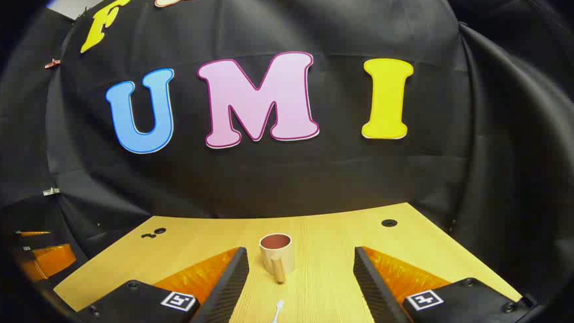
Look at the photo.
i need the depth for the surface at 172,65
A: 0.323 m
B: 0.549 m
B: 0.549 m
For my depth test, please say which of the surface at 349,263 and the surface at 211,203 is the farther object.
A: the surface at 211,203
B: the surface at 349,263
A: the surface at 211,203
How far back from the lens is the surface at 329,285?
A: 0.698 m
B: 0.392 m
B: 0.392 m
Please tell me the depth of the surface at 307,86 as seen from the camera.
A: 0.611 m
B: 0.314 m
A: 0.611 m
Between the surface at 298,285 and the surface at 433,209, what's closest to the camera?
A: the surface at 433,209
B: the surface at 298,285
B: the surface at 298,285
